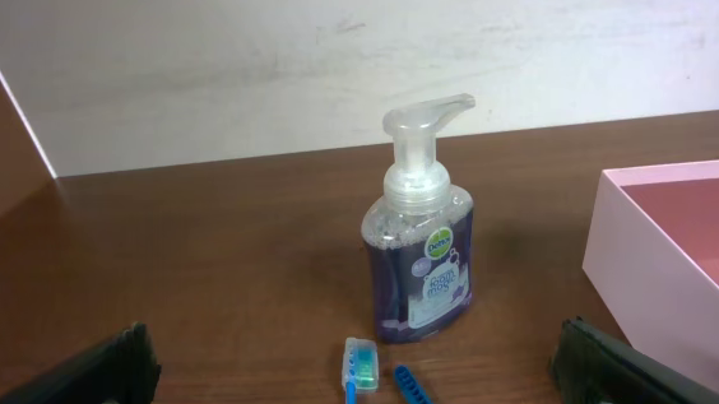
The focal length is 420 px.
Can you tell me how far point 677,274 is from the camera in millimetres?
231

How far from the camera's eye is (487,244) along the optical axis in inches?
15.46

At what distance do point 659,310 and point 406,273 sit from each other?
157 mm

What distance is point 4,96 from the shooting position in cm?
60.2

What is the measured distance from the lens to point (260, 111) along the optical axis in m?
0.612

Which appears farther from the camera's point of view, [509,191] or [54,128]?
[54,128]

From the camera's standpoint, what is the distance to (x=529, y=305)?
0.321 metres

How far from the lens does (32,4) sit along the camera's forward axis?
545 mm

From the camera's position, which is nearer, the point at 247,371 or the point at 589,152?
the point at 247,371

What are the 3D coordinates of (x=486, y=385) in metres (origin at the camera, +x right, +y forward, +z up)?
(0.082, 0.268, -0.119)

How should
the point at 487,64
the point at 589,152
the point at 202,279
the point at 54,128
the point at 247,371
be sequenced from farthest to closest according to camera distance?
the point at 54,128 > the point at 487,64 > the point at 589,152 > the point at 202,279 > the point at 247,371

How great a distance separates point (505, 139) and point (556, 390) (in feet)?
1.309

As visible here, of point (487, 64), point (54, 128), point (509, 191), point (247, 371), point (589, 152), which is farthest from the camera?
point (54, 128)

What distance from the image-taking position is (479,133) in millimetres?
617

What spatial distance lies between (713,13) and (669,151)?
19.3cm

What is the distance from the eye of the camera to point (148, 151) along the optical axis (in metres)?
0.652

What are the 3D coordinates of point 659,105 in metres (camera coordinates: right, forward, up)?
(0.427, 0.584, 0.138)

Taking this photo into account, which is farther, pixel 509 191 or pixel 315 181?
pixel 315 181

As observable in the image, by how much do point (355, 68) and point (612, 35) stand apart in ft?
1.123

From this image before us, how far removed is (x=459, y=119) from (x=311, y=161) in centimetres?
22.6

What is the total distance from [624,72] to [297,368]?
57.0 cm

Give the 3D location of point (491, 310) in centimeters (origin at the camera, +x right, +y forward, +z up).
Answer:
(10.2, 32.2, -8.4)

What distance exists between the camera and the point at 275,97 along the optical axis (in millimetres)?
600
